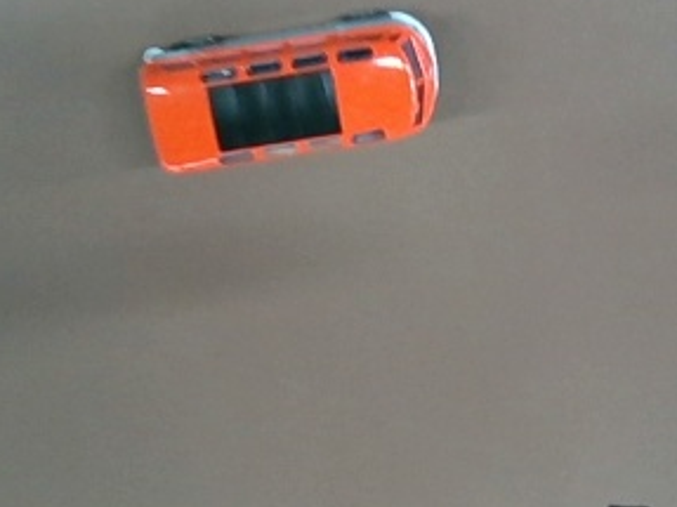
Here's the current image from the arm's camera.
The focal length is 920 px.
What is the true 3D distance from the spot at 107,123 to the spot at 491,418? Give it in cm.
About 24.6 centimetres

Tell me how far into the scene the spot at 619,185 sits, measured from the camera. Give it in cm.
About 43.2 centimetres

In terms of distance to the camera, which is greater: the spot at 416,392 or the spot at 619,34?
The spot at 416,392

